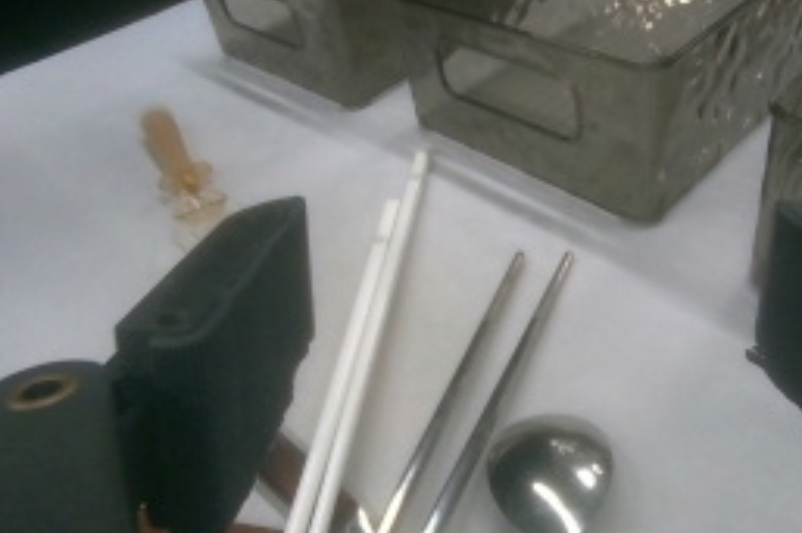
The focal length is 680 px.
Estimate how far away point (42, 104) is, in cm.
44.8
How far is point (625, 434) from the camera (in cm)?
21.3
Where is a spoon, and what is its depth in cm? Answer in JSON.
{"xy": [550, 456], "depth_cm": 20.1}
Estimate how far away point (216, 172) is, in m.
0.360
